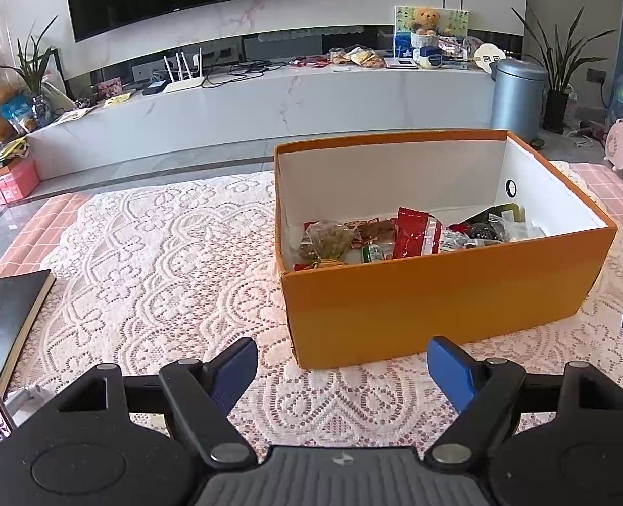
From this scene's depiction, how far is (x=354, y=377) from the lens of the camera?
1.005ft

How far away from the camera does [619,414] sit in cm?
5.5

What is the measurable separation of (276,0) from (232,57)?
36.2cm

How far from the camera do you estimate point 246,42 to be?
1654mm

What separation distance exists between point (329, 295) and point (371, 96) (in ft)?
5.10

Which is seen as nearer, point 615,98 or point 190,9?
point 190,9

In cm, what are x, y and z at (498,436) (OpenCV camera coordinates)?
(3.9, 3.9, 6.5)

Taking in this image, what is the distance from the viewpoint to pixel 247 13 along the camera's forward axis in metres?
1.52

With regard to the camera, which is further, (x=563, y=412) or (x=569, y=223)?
(x=569, y=223)

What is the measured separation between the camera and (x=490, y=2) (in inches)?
57.57

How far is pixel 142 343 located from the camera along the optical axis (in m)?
0.35

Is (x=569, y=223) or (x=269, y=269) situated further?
(x=269, y=269)

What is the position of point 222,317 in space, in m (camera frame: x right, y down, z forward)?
(-0.091, 0.065, 0.372)

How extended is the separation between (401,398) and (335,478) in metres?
0.25

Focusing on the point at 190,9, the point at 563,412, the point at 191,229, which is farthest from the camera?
the point at 190,9

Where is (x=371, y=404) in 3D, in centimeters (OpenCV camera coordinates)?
(4.7, 12.3, 28.5)

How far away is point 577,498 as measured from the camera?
38 millimetres

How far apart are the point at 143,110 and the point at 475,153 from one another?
63.94 inches

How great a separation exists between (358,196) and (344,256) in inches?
4.40

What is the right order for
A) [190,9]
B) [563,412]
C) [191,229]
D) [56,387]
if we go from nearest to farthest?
[563,412]
[56,387]
[191,229]
[190,9]

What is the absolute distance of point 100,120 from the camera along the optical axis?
5.166ft

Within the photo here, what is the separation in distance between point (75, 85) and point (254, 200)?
6.305ft

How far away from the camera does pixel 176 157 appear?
66.24 inches
